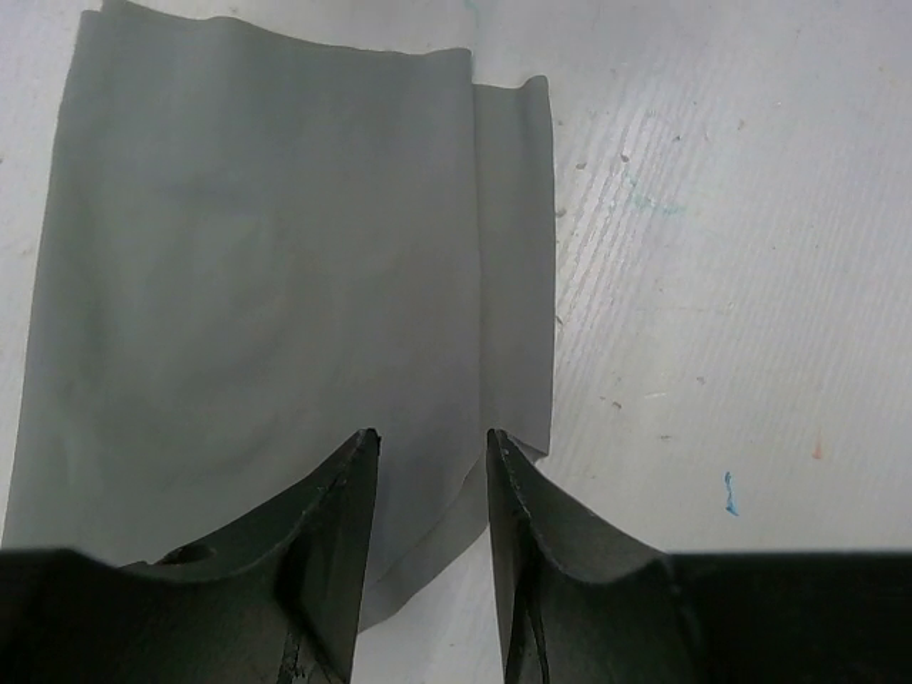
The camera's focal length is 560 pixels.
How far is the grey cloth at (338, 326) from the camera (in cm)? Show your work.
True size ≈ 16.9 cm
Edge pixels: (36, 284), (551, 356)
Apparent size = sqrt((551 - 36)^2 + (356 - 284)^2) = 520 px
Distance from the camera = focal length * true size / apparent size = 560 * 16.9 / 520 = 18.2 cm
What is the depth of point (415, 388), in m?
0.19
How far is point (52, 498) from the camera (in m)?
0.18
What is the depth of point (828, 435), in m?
0.20
